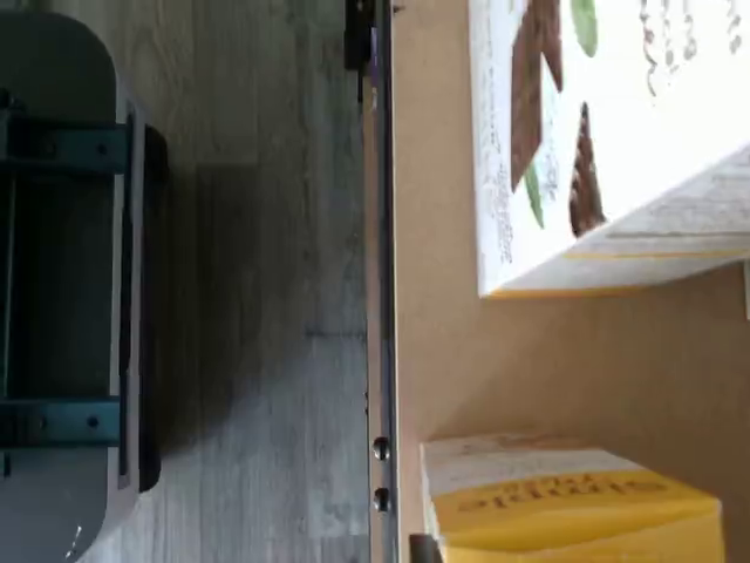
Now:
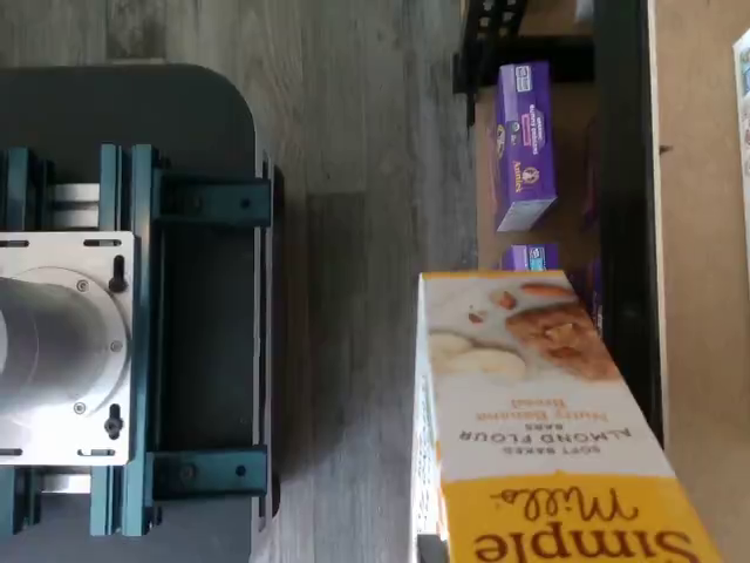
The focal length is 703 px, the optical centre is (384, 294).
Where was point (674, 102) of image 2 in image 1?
out of view
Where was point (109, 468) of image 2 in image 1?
out of view
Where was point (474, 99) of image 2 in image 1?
[361, 72]
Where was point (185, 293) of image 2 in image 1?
[41, 243]
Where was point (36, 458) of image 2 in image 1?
out of view
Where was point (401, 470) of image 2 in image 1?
[290, 443]
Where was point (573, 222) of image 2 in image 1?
hidden
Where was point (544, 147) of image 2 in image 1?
hidden
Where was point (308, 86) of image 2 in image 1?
[199, 58]
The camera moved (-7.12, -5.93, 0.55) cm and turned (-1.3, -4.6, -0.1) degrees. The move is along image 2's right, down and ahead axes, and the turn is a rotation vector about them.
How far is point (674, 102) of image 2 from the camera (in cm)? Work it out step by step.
In image 1: out of view, so can't triangulate
Depth by eye ≈ 24.8 cm
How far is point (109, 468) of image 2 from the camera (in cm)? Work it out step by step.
In image 1: out of view, so can't triangulate
Depth by eye ≈ 57.4 cm
